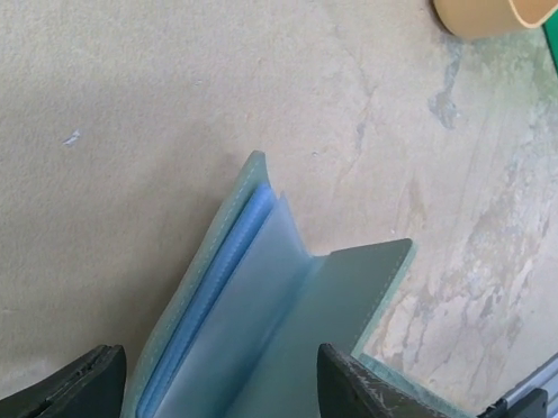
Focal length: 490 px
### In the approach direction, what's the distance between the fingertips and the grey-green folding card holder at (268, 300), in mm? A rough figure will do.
45 mm

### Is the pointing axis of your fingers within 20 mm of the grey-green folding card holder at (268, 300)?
no

